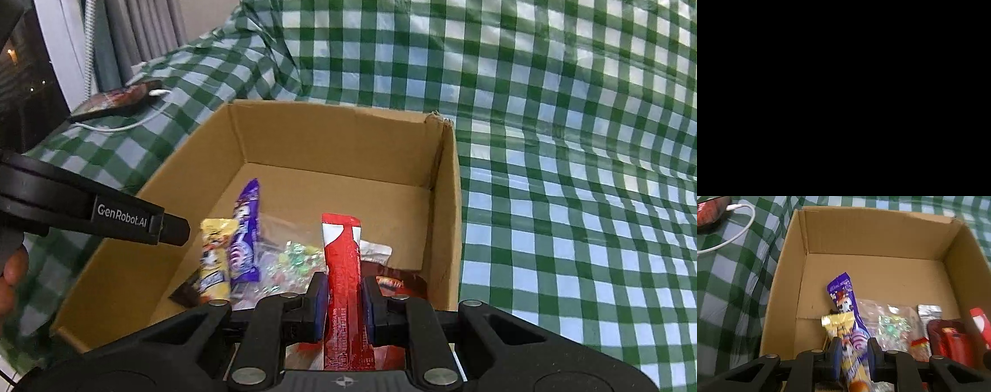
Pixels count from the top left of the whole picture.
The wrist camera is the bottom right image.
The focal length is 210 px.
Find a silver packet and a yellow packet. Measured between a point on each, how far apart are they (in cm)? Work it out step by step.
Silver packet: at (929, 313), depth ~ 31.2 cm
Yellow packet: at (837, 324), depth ~ 24.1 cm
Difference in the image plane ~ 13.6 cm
Depth difference = 31.2 - 24.1 = 7.1 cm
Total distance = sqrt(difference in the image plane**2 + depth difference**2) = sqrt(13.6**2 + 7.1**2) = 15.3 cm
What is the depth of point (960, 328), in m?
0.295
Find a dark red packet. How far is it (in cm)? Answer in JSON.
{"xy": [951, 342], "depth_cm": 26.4}
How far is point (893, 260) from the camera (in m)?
0.376
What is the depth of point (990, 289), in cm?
24.6
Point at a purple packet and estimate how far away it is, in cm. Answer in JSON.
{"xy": [846, 300], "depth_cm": 26.8}
